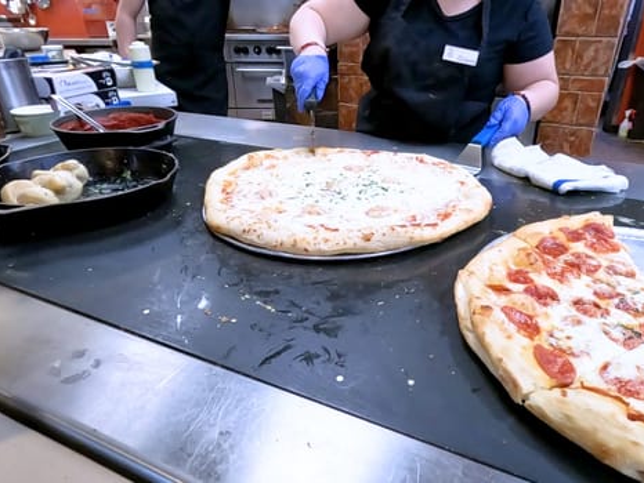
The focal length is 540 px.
Q1. How long would the cheese pizza at <342, 200> be if I held it up to a ruler?
A1. Approx. 17.1 in

